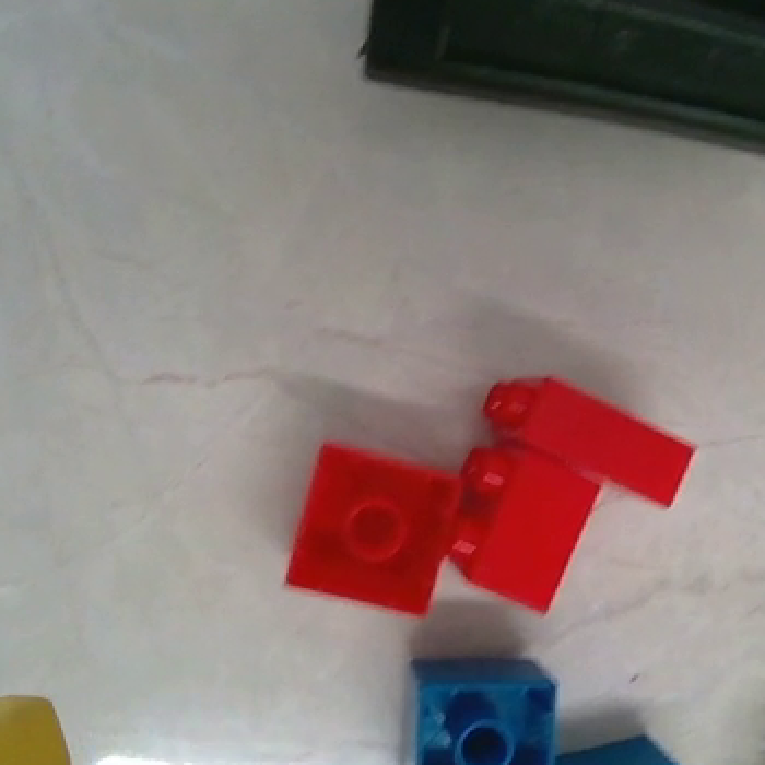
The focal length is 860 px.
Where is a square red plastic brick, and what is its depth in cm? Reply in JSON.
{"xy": [374, 534], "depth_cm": 18.6}
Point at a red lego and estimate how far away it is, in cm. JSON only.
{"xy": [545, 414], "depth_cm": 18.4}
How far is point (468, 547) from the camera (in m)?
0.185
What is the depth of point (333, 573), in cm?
18.3
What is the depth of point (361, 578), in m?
0.184
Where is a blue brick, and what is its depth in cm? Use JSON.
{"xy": [486, 713], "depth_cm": 19.3}
